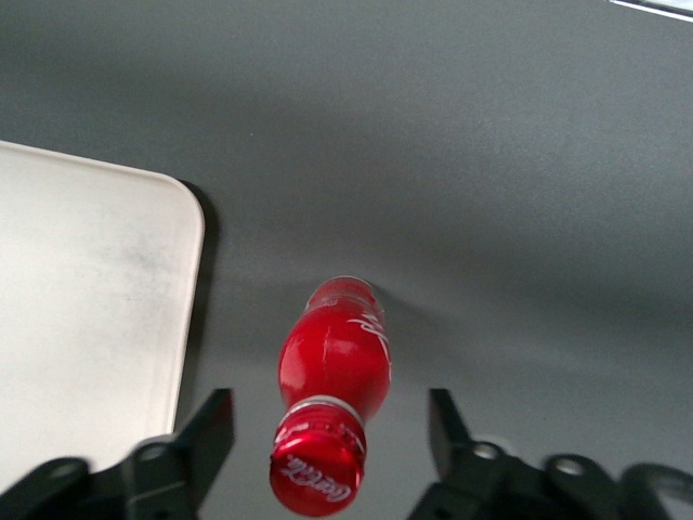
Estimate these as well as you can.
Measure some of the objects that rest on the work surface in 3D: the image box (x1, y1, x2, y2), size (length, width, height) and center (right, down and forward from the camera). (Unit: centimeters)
1. red Coca-Cola bottle: [270, 276, 390, 517]; [4.4, 3.8, 18.5]; [-0.4, 4.0, 20.4] cm

